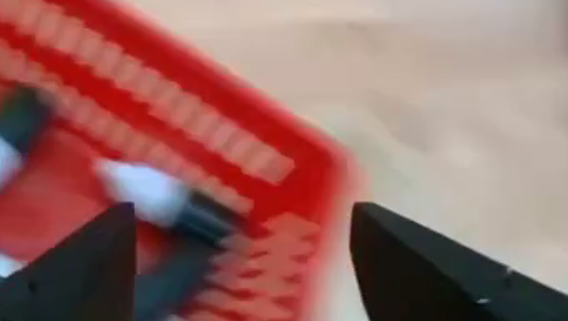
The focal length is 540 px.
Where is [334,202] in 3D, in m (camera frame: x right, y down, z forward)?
(0.013, 0.011, 0.155)

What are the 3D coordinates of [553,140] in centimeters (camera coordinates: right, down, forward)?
(15.4, -1.2, 34.0)

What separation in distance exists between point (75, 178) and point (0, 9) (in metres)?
0.06

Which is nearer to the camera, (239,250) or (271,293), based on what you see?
(271,293)

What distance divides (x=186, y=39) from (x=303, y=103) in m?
0.06

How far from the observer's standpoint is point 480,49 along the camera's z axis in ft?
1.15

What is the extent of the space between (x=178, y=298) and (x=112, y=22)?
8.5 cm

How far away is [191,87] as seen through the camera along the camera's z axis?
6.22 inches

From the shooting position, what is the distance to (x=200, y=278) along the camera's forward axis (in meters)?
0.17

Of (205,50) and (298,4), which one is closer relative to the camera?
(205,50)

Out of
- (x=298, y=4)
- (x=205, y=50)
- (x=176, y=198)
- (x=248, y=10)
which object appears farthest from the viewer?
(x=298, y=4)

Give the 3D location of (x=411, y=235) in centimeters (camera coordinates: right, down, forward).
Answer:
(2.0, 1.2, 9.4)

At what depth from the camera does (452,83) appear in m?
0.32

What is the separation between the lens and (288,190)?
0.565 ft

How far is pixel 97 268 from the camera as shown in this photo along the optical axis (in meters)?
0.07

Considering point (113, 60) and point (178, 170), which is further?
point (178, 170)

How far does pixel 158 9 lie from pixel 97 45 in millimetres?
86

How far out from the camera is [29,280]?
68 millimetres

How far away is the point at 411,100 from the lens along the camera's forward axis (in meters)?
0.29

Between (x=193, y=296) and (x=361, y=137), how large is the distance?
12.5cm

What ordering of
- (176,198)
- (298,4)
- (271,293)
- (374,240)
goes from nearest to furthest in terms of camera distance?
(374,240) < (271,293) < (176,198) < (298,4)

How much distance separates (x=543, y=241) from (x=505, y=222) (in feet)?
0.08

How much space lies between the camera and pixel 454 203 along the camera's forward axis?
0.889 feet
